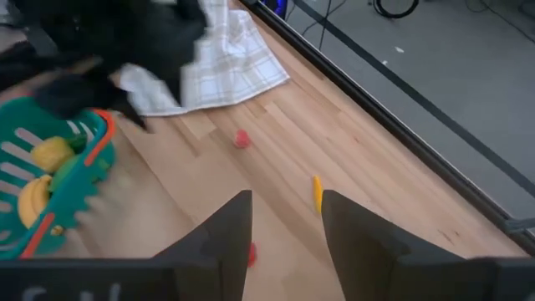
Horizontal alignment with the banana at (x=34, y=196) requires moving which way, left or right?
left

Distance the end effector must still advance to draw level with the banana at (x=34, y=196)?
around 24.8 centimetres

